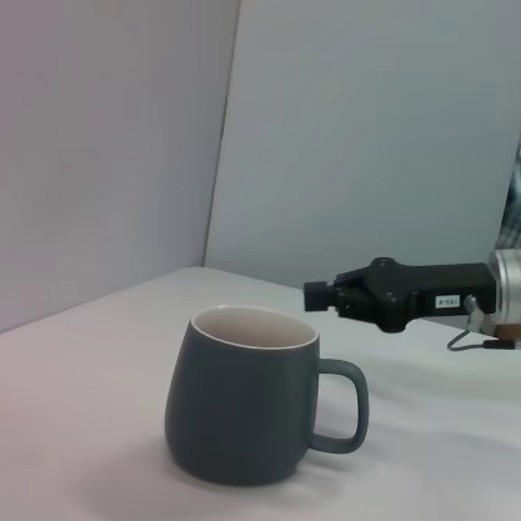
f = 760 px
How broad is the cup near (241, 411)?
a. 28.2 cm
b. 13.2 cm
b

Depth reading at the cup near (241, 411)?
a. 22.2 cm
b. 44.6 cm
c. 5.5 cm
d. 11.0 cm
b

